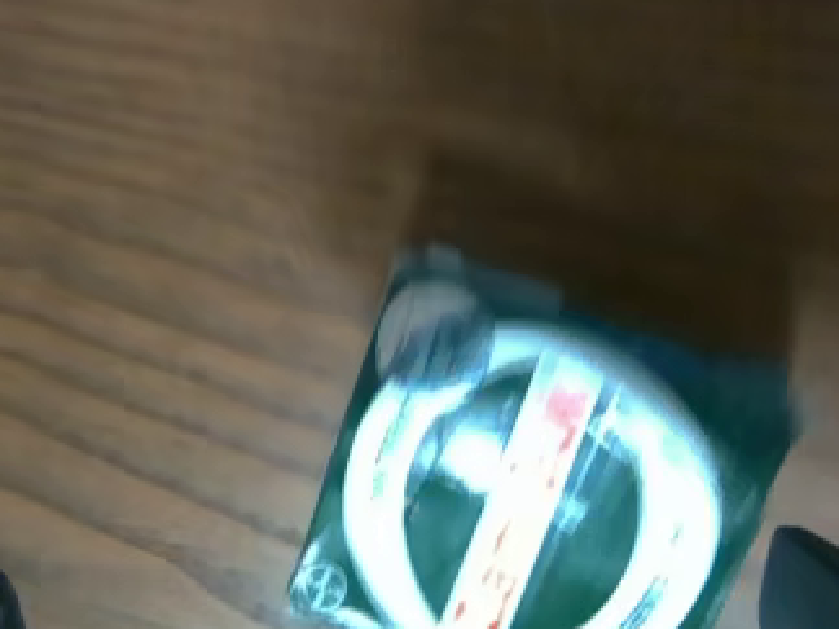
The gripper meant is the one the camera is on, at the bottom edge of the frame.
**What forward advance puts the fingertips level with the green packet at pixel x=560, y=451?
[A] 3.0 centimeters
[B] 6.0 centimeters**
A

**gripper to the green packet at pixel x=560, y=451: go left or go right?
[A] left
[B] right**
B

